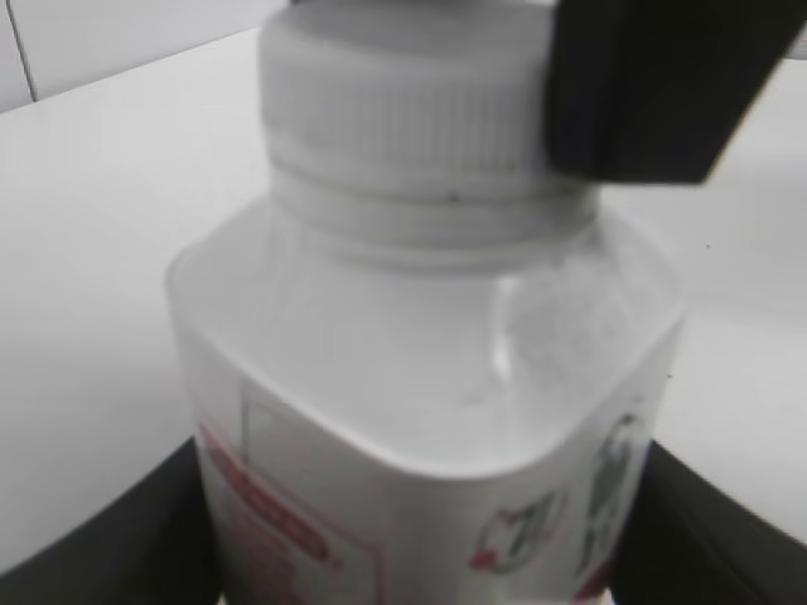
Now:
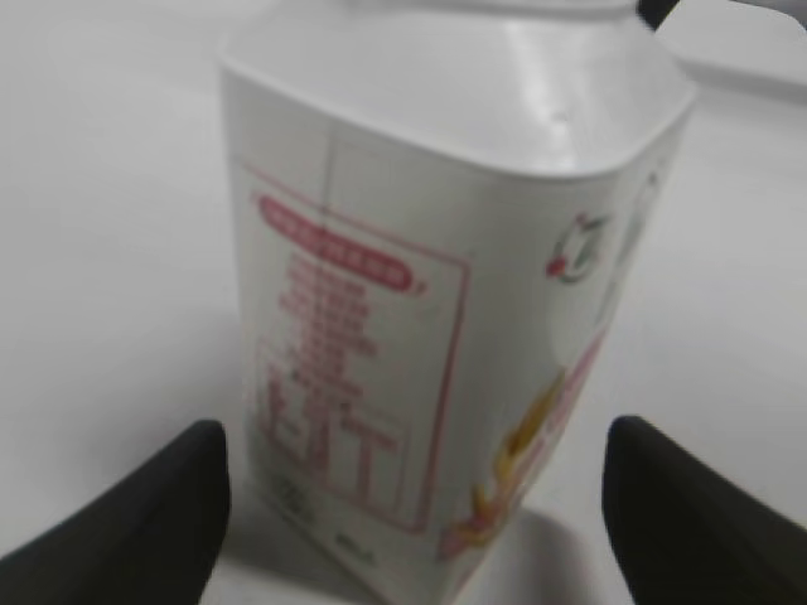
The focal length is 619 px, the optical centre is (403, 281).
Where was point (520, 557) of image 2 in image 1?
out of view
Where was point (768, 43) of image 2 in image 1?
out of view
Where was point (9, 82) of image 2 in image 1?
[40, 221]
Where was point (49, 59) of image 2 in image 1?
[81, 192]
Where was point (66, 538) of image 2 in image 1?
on the gripper
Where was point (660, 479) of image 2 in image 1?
on the gripper
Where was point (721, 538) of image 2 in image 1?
on the gripper
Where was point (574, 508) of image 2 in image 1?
out of view
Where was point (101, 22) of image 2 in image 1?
[133, 146]
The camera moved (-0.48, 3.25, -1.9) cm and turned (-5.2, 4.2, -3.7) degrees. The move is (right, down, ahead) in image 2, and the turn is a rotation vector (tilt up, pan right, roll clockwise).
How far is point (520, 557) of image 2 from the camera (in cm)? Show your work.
Same point in image 1: out of view, so can't triangulate
Estimated depth ≈ 15.8 cm
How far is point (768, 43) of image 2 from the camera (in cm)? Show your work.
Same point in image 1: out of view, so can't triangulate
Estimated depth ≈ 57.2 cm
